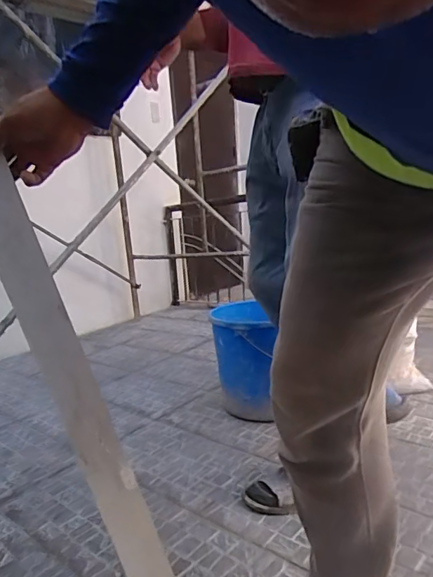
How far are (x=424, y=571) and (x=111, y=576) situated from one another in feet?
2.00

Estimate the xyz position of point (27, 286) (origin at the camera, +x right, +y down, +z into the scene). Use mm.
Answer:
(-235, 3, 521)

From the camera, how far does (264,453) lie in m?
1.24

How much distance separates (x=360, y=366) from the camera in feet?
1.65

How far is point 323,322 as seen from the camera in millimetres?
521

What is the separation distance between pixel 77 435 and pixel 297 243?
0.36m

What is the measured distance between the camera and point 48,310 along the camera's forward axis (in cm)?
52.9

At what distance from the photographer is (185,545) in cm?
86.9

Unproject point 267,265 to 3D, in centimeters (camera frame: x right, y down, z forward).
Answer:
(11.7, -3.7, 115.5)

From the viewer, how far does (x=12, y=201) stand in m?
0.53

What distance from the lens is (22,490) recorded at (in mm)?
1097

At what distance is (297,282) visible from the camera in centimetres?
53.9

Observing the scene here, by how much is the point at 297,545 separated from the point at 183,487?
342 mm

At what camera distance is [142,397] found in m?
1.71

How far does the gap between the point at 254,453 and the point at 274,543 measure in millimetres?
374

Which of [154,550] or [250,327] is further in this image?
[250,327]

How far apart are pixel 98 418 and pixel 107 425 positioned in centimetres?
1.6

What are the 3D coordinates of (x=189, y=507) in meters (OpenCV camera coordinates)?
(-0.066, 0.554, 1.002)

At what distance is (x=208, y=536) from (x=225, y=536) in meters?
0.04
